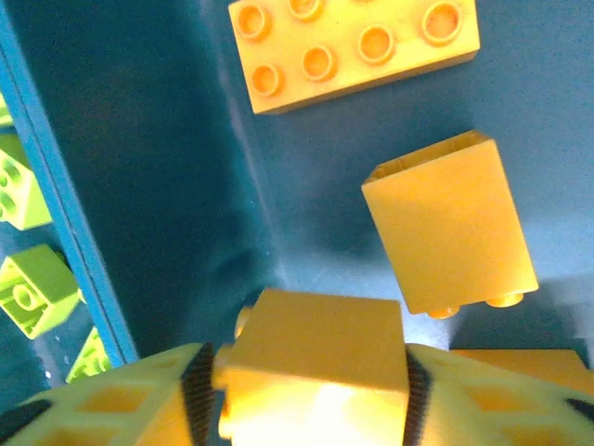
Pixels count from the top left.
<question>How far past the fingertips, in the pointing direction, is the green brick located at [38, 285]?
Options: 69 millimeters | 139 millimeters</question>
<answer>69 millimeters</answer>
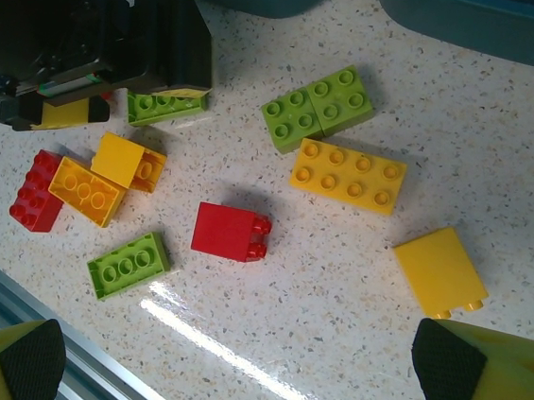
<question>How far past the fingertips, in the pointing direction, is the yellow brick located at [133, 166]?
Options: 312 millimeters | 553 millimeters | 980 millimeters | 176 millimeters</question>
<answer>176 millimeters</answer>
